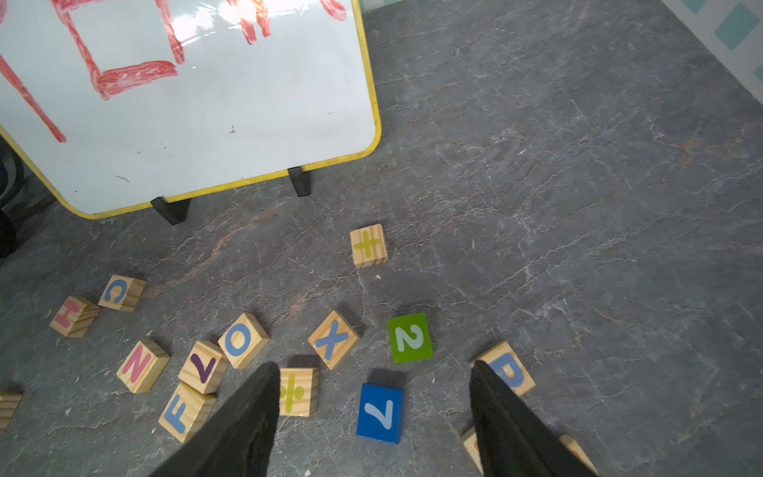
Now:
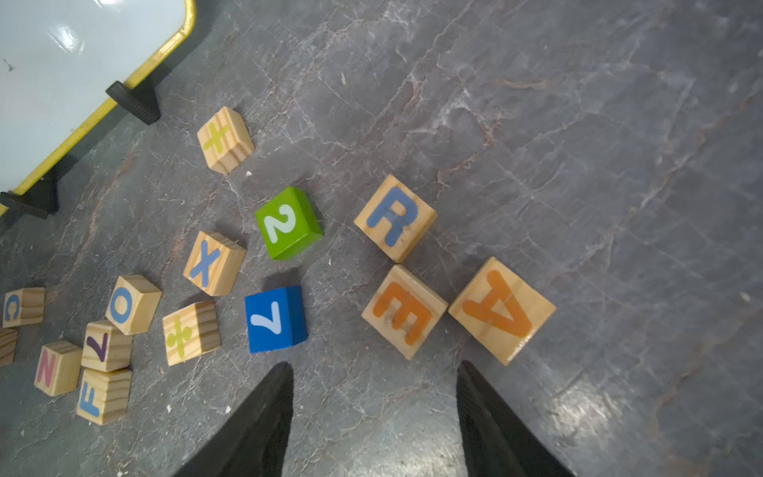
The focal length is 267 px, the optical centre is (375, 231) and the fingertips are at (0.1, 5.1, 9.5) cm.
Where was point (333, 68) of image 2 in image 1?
[466, 233]
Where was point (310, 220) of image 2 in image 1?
[430, 344]
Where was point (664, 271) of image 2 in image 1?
out of view
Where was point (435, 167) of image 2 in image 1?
[533, 344]
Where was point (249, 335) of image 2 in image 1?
[358, 418]
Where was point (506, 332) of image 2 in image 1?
out of view
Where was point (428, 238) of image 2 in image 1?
[519, 398]
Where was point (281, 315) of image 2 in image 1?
[393, 414]
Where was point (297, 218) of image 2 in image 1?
[425, 340]
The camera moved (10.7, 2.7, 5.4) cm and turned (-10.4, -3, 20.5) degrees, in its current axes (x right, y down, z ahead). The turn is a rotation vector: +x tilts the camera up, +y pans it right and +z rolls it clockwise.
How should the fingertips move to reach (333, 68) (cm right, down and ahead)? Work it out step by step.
In image 1: (466, 233)
Lens distortion: small
Without the rotation = (466, 233) rotated by (10.4, 3, -20.5) degrees = (470, 148)
Shift in x = 470 - 333 = 137 px
Pixels from centre = 470 - 375 = 95 px
Depth = (focal length × move right - pixels from centre × move ahead) / shift = (267 × 10.7 - 95 × 5.4) / 137 = (2856.9 - 513) / 137 = 2343.9 / 137 = 17.1 cm
Right of the camera ≈ -2.7 cm
Down from the camera ≈ -9.6 cm
Offset = (right, down, depth) - fingertips = (-2.7, -9.6, 17.1) - (0.1, 5.1, 9.5) = (-2.8, -14.7, 7.6) cm
Between the fingers? no
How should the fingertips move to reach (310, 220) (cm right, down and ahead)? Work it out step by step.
In image 1: (430, 344)
Lens distortion: small
Without the rotation = (430, 344) rotated by (10.4, 3, -20.5) degrees = (468, 265)
Shift in x = 468 - 310 = 158 px
Pixels from centre = 468 - 375 = 93 px
Depth = (focal length × move right - pixels from centre × move ahead) / shift = (267 × 10.7 - 93 × 5.4) / 158 = (2856.9 - 502.2) / 158 = 2354.7 / 158 = 14.9 cm
Right of the camera = (x - centre x) × depth / focal length = (310 - 375) × 14.9 / 267 = -3.6 cm
Down from the camera = (y - centre y) × depth / focal length = (220 - 231) × 14.9 / 267 = -0.6 cm
Offset = (right, down, depth) - fingertips = (-3.6, -0.6, 14.9) - (0.1, 5.1, 9.5) = (-3.7, -5.7, 5.4) cm
Between the fingers? no
